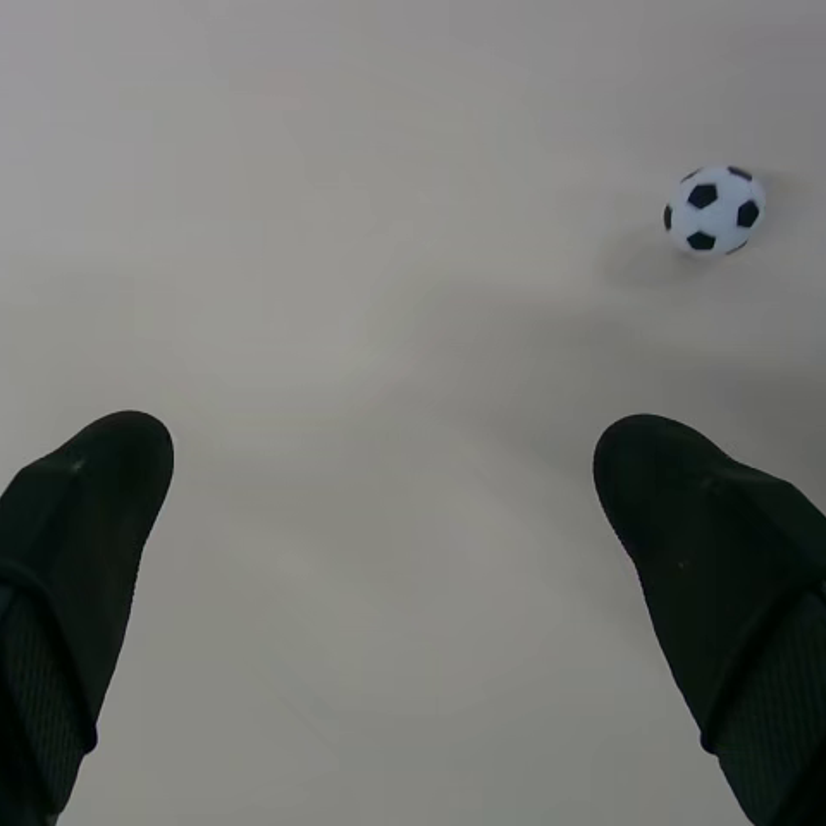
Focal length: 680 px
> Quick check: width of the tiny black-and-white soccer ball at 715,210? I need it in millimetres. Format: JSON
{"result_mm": 20}
